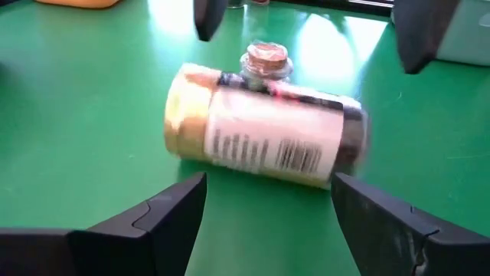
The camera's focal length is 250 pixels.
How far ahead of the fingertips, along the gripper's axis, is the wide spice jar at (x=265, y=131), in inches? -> 1.0 inches
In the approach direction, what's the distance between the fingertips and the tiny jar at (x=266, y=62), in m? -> 0.047 meters
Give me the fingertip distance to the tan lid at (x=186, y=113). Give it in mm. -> 58 millimeters
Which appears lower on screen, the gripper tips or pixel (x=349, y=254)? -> pixel (x=349, y=254)
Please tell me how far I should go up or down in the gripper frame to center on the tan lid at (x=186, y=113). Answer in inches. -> 0.9 inches up
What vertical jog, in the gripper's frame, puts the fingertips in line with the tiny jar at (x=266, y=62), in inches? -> 1.9 inches up
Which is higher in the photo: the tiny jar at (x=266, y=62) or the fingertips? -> the tiny jar at (x=266, y=62)
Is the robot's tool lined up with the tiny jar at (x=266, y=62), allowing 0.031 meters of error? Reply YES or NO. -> NO
